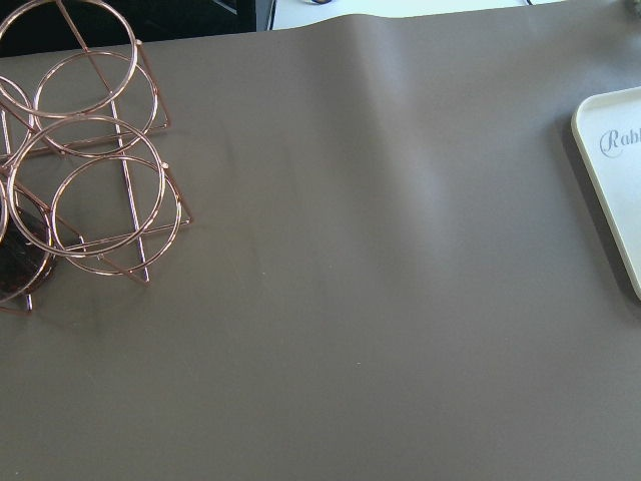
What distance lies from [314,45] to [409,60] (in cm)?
9.2

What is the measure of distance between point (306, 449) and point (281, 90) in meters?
0.308

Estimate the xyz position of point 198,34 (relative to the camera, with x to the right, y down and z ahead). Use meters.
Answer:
(-0.120, -0.206, 0.459)

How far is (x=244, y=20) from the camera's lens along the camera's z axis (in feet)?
1.538

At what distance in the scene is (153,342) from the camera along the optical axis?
364 mm

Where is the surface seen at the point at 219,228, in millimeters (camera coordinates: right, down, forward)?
(-85, -12, 391)

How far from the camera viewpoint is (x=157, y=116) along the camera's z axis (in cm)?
40.7

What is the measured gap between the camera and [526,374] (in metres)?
0.398

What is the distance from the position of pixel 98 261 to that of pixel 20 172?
9.9 centimetres

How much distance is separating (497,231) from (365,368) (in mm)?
173

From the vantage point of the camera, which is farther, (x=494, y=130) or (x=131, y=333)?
(x=494, y=130)

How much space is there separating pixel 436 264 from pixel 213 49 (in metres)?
0.280

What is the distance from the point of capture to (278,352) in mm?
375

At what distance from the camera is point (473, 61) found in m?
0.462

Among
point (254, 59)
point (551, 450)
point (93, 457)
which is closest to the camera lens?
point (93, 457)

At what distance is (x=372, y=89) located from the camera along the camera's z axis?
0.439m

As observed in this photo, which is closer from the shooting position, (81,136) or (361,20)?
(81,136)

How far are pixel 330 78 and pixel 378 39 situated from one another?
0.217ft

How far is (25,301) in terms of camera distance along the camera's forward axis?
0.358 meters

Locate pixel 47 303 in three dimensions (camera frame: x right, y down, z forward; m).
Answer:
(-0.212, 0.046, 0.360)

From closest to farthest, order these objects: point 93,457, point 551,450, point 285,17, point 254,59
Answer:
1. point 93,457
2. point 551,450
3. point 254,59
4. point 285,17

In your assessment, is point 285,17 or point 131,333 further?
point 285,17

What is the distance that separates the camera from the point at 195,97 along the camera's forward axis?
16.33 inches
